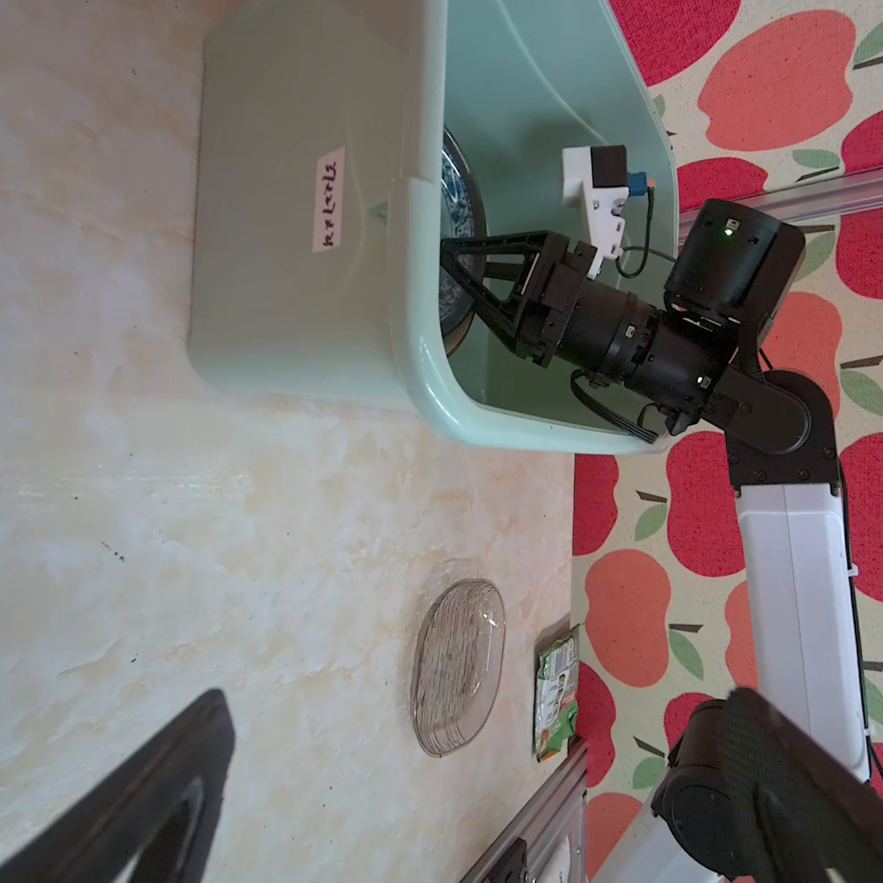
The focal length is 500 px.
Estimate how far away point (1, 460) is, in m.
0.220
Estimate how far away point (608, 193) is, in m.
0.350
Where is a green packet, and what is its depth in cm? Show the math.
Position in the image: (557, 669)
Edge pixels: (554, 754), (558, 639)
Span in pixels = √((558 - 554)² + (754 - 639)²) = 115 px
Actual span ≈ 15.3 cm
Depth = focal length × actual span / span in pixels = 500 × 15.3 / 115 = 66.5 cm
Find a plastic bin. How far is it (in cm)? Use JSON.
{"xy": [352, 68], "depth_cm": 20.0}
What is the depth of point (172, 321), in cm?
27.9
